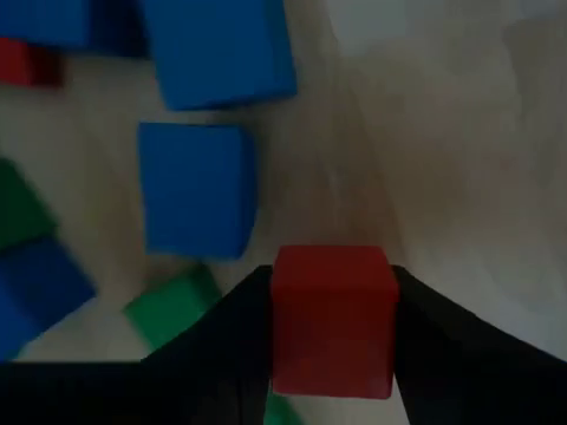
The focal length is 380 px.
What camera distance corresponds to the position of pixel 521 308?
11.9cm

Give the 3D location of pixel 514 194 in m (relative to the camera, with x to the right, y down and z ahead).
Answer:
(0.069, -0.005, 0.111)

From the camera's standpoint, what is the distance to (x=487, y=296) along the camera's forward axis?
120 millimetres

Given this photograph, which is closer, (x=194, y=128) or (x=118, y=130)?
(x=194, y=128)

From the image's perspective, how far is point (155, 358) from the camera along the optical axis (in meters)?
0.06

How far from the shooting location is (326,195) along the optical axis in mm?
123

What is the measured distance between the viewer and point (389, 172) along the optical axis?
11.7 centimetres

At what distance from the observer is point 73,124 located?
0.439 ft

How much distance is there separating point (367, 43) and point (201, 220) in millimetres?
69

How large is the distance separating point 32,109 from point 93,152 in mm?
26

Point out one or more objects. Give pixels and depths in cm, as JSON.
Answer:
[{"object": "red block", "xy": [334, 318], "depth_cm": 8.5}]

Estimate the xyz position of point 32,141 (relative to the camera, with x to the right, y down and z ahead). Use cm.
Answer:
(-9.0, -2.6, 13.9)

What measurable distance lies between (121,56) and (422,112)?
91 millimetres

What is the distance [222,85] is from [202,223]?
0.04 meters

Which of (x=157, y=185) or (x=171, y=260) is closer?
(x=157, y=185)

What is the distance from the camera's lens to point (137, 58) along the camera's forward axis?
4.75 inches

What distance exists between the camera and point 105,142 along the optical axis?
13.3 centimetres
